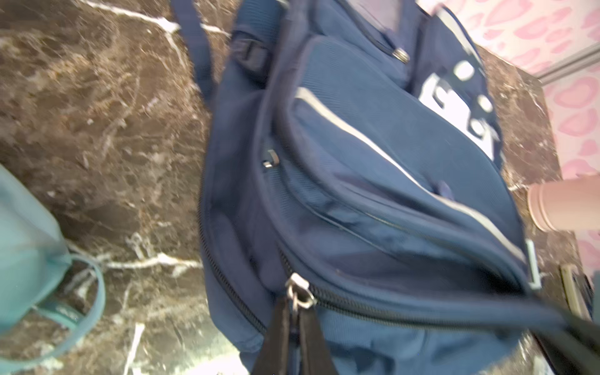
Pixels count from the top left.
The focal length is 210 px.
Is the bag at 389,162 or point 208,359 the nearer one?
the bag at 389,162
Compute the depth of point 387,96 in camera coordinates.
6.8 inches
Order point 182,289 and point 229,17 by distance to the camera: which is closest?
point 182,289
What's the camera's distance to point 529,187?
17.3 inches
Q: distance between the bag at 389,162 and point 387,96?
2.6 inches
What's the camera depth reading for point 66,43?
7.3 inches
